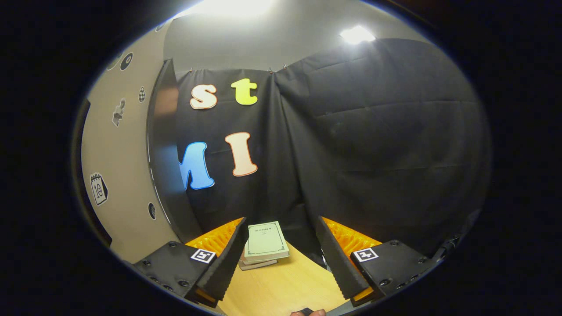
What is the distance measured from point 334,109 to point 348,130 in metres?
0.15

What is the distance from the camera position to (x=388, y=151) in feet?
1.74

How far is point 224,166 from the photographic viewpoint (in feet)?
2.64

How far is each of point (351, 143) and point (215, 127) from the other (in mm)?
797

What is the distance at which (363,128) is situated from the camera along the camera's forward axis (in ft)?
1.96

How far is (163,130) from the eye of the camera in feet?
1.09

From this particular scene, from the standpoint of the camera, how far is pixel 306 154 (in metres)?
0.81

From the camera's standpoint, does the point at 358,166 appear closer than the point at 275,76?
Yes

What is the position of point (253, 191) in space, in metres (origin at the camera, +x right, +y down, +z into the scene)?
(-0.186, 0.216, 0.877)

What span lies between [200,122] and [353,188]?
0.99 meters

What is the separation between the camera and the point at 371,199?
1.993 feet

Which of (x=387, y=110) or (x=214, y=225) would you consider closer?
(x=387, y=110)

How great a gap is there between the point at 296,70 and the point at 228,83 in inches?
19.90

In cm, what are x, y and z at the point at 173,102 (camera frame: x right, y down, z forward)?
(-45.0, -28.1, 40.3)

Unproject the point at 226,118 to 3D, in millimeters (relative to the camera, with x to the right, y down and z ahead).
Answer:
(-363, -319, 828)

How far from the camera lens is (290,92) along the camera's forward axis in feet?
2.82

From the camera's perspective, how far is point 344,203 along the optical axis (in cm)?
71.0

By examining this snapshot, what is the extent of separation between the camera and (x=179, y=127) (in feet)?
2.14

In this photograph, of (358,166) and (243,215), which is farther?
(243,215)

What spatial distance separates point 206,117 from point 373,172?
3.336 ft

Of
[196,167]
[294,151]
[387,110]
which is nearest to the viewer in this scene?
[387,110]

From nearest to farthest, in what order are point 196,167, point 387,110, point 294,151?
point 387,110, point 196,167, point 294,151

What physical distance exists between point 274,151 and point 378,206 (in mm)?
735
